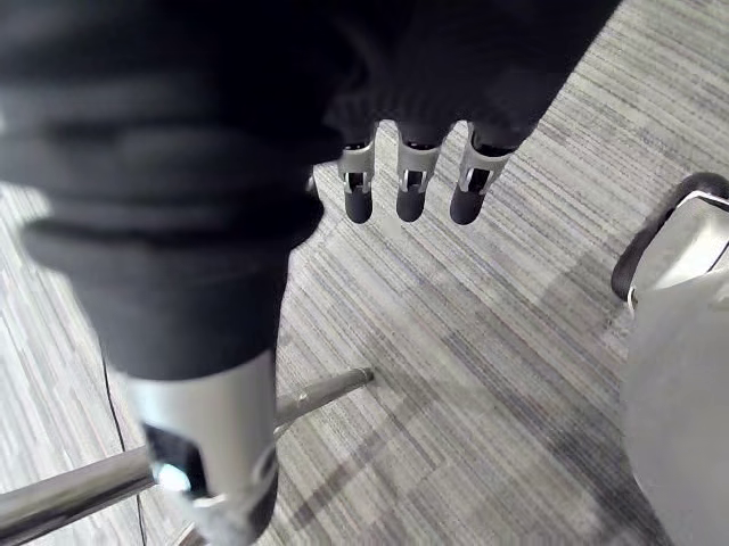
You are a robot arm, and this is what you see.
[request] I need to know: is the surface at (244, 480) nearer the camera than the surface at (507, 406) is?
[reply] yep
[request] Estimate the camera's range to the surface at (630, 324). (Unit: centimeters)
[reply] 48.6 centimeters
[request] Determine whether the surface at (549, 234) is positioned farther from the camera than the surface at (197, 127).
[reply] yep
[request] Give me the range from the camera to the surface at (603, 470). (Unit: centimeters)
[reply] 48.7 centimeters
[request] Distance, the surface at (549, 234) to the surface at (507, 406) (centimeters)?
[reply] 27.7 centimeters
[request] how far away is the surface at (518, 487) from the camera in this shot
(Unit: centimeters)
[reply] 52.9 centimeters
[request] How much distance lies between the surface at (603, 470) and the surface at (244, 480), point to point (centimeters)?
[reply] 58.7 centimeters
